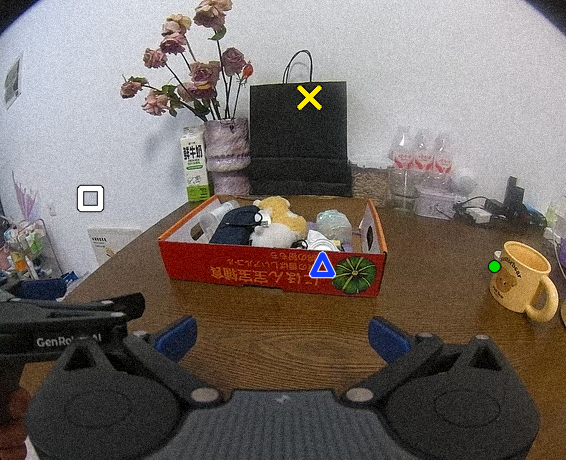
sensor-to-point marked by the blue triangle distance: 32.9 centimeters
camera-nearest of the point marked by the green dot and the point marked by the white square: The point marked by the green dot
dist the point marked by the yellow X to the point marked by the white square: 109.7 centimeters
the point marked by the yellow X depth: 55.3 centimeters
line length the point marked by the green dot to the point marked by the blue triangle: 36.5 centimeters
